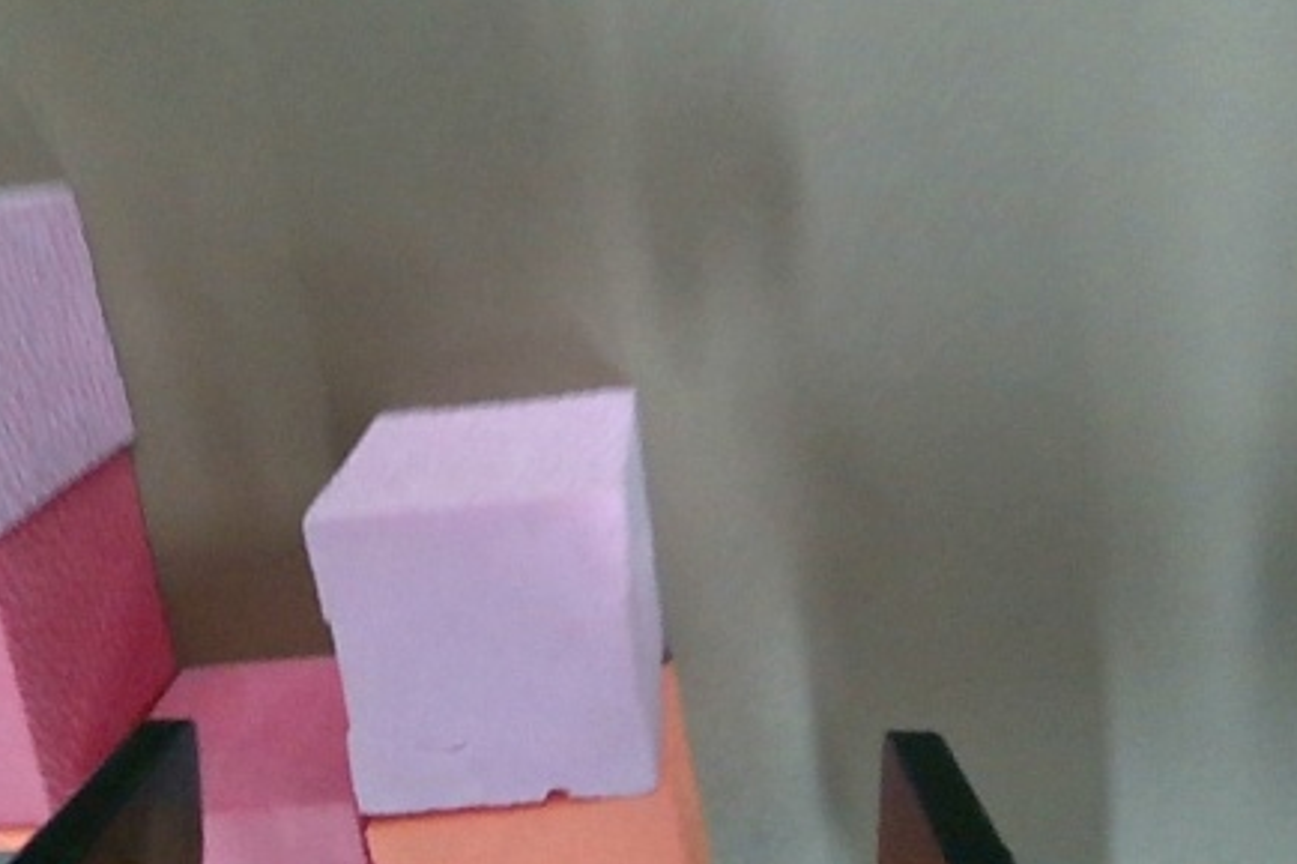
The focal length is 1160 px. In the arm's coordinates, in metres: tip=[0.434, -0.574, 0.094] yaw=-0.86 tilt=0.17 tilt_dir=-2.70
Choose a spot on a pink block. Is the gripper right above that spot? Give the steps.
Pink block: at (476, 536)
Spot straight below the gripper: (570, 633)
Error right in the picture ≈ -0.017 m
Error up in the picture ≈ 0.019 m
Picture right, in the arm's axes = (cos(yaw), sin(yaw)) = (cos(-0.86), sin(-0.86)) = (0.652, -0.758)
Picture up, in the arm's axes = (-sin(yaw), cos(yaw)) = (0.758, 0.652)
Move = error right * picture right + error up * picture up = -0.017 * (0.652, -0.758) + 0.019 * (0.758, 0.652) = (0.003, 0.025) m
New position = tip + move = (0.434, -0.574) + (0.003, 0.025) = (0.437, -0.549) m
Distance to move = sqrt(0.003^2 + 0.025^2) = 0.025 m
Lined up (within 0.02 m)? 0.025 >= 0.02, so no
